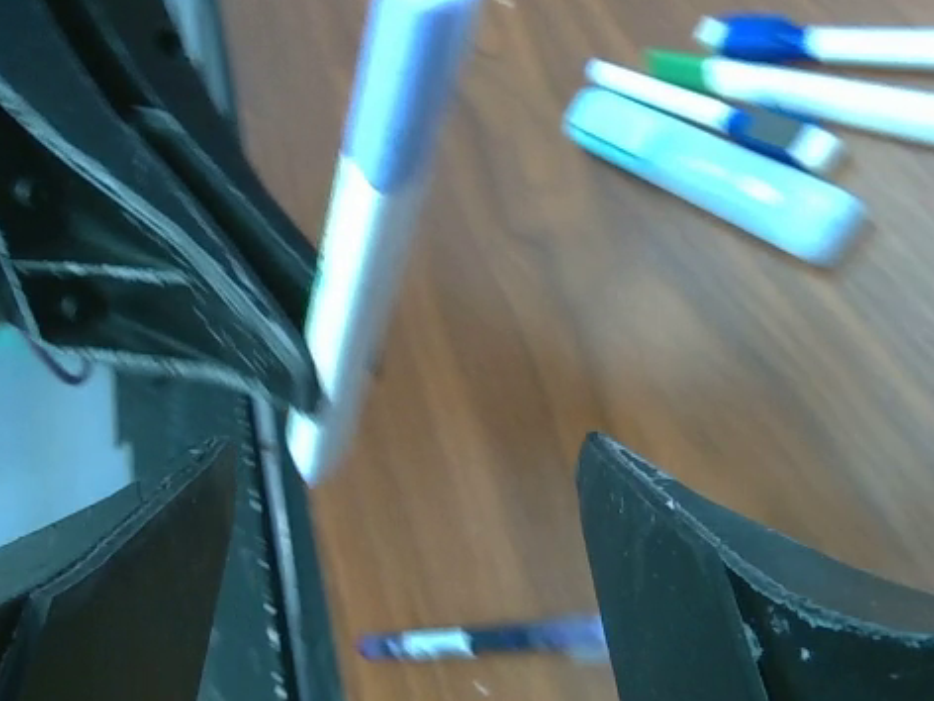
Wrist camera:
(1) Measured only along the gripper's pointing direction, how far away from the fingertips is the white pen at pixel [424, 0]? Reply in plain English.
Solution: In the gripper's forward direction, the gap from the tips to the white pen at pixel [424, 0] measures 13 millimeters.
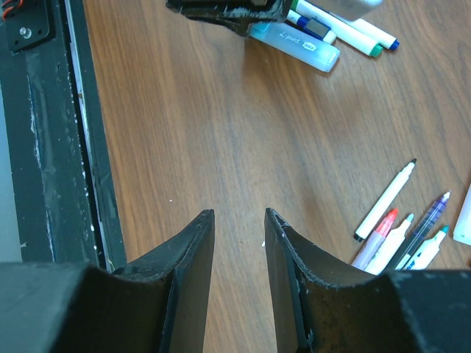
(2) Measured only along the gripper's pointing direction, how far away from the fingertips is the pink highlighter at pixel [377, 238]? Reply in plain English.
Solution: In the gripper's forward direction, the gap from the tips to the pink highlighter at pixel [377, 238] measures 40 millimeters.
